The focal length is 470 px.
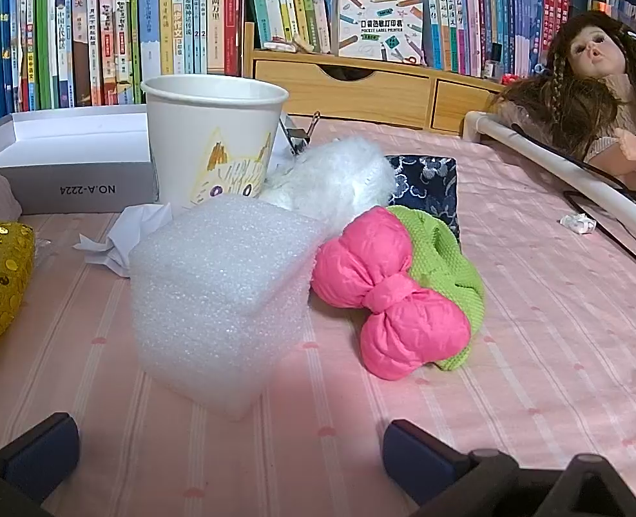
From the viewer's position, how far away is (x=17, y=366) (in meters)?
0.15

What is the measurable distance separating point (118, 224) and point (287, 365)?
0.10 metres

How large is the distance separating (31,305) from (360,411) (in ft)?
0.50

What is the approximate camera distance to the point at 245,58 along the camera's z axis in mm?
568

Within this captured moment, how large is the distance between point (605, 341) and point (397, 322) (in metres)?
0.14

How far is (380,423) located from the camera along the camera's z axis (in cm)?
16.0

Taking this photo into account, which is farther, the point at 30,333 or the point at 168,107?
the point at 168,107

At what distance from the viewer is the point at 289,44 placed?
582 mm

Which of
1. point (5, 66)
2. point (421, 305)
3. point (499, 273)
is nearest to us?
point (421, 305)

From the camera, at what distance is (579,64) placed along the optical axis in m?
0.43

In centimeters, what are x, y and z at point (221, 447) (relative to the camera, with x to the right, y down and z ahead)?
(-2.9, 6.0, 14.2)

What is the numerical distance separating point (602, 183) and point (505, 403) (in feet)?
0.96

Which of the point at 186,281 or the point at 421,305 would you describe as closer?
the point at 186,281

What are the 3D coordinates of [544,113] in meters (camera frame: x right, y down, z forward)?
(0.248, -0.159, 0.464)

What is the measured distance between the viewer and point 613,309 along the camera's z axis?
0.841ft

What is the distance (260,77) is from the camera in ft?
1.88

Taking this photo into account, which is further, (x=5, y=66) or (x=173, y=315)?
(x=5, y=66)

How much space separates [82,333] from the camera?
0.585 ft

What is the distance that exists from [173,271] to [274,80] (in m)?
0.49

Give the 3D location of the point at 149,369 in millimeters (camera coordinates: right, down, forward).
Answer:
(-59, 39, 161)

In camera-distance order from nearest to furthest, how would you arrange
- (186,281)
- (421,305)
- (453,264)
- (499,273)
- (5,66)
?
(186,281) < (421,305) < (453,264) < (499,273) < (5,66)

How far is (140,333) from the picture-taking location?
0.15 m

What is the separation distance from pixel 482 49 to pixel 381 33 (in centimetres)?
15.5
